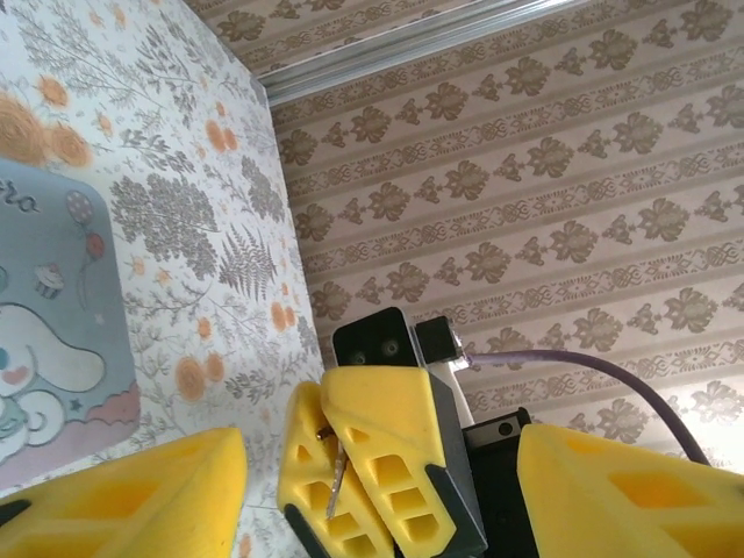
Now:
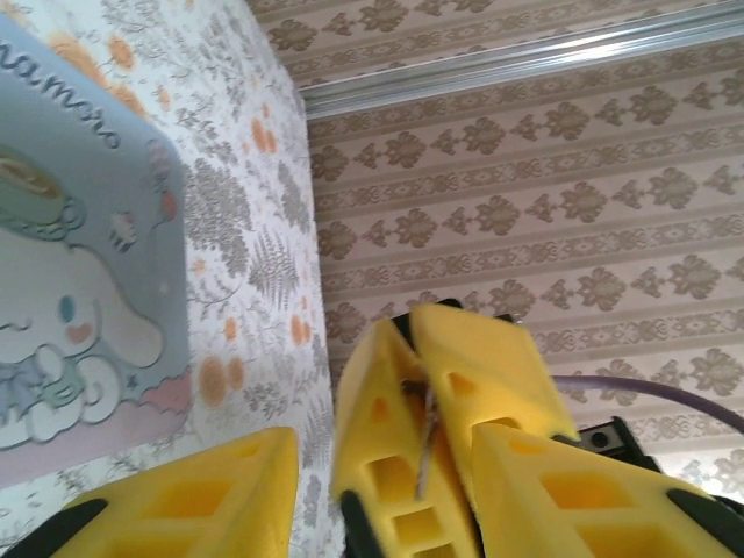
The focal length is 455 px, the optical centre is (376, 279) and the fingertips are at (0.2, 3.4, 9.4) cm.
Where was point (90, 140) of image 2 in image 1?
[4, 209]
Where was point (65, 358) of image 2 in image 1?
[5, 398]
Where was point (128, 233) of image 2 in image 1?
[55, 281]
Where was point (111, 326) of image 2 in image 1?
[47, 363]
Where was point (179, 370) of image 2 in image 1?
[124, 386]
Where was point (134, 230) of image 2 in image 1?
[61, 277]
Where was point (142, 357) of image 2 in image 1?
[83, 382]
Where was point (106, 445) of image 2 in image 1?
[55, 460]
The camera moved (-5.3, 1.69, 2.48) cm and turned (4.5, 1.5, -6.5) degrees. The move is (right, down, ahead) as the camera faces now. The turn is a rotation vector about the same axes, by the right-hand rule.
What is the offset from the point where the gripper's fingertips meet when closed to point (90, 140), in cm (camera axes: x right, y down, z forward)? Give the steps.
Same point in image 1: (4, 209)
Lens distortion: small
Corrected for the turn = (4, 209) rotated by (-4.5, -1.5, 6.5) degrees = (-3, 201)
Shift in x = -3 − 90 = -93 px
Pixels from centre = -3 − 376 = -379 px
Depth = (focal length × move right − pixels from centre × move ahead) / shift = (455 × (-5.3) − (-379) × 2.48) / (-93) = (-2411.5 − (-939.92)) / (-93) = -1471.58 / (-93) = 15.8 cm
Right of the camera ≈ -10.1 cm
Down from the camera ≈ -4.9 cm
Offset = (right, down, depth) − fingertips = (-10.1, -4.9, 15.8) − (0.2, 3.4, 9.4) = (-10.3, -8.3, 6.4) cm
Between the fingers? no
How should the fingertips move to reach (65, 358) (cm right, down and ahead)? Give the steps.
Same point in image 1: (5, 398)
Lens distortion: small
Corrected for the turn = (5, 398) rotated by (-4.5, -1.5, 6.5) degrees = (-37, 394)
Shift in x = -37 − 65 = -102 px
Pixels from centre = -37 − 376 = -413 px
Depth = (focal length × move right − pixels from centre × move ahead) / shift = (455 × (-5.3) − (-413) × 2.48) / (-102) = (-2411.5 − (-1024.24)) / (-102) = -1387.26 / (-102) = 13.6 cm
Right of the camera = (x − centre x) × depth / focal length = (65 − 376) × 13.6 / 455 = -9.3 cm
Down from the camera = (y − centre y) × depth / focal length = (358 − 279) × 13.6 / 455 = 2.4 cm
Offset = (right, down, depth) − fingertips = (-9.3, 2.4, 13.6) − (0.2, 3.4, 9.4) = (-9.5, -1.0, 4.2) cm
Between the fingers? no
